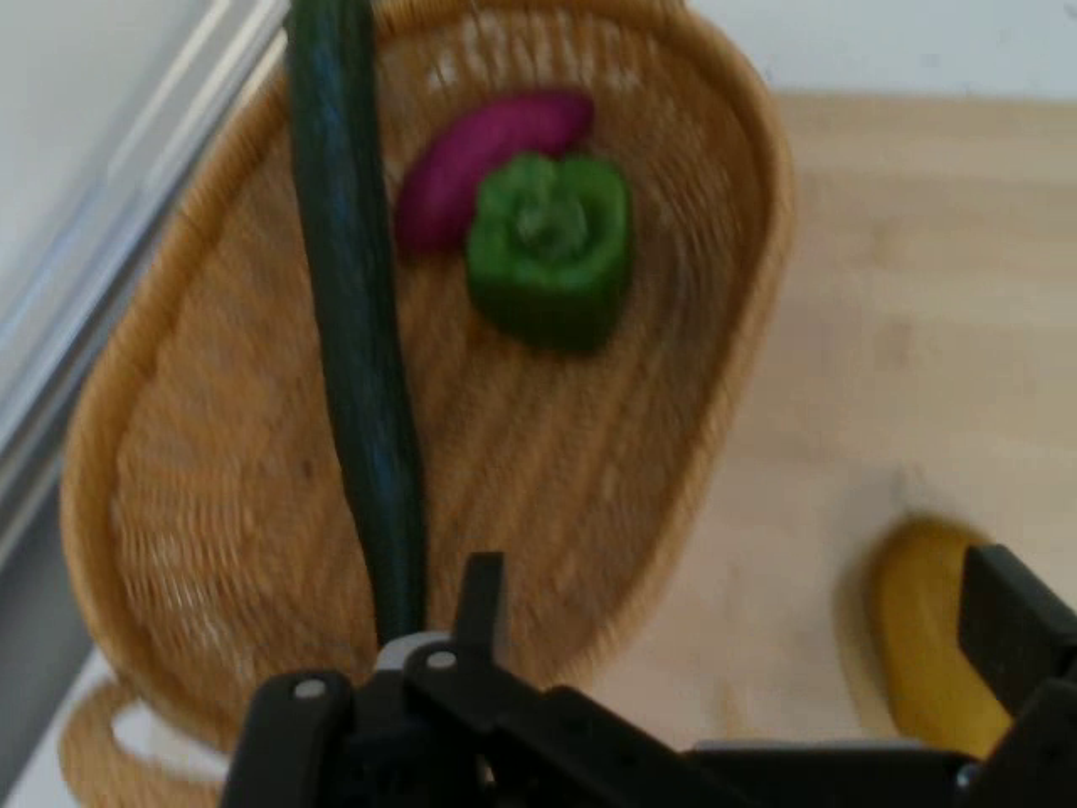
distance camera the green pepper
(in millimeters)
Maybe 406 millimeters.

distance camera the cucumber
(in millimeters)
Maybe 434 millimeters.

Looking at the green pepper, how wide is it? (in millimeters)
65 millimeters, roughly.

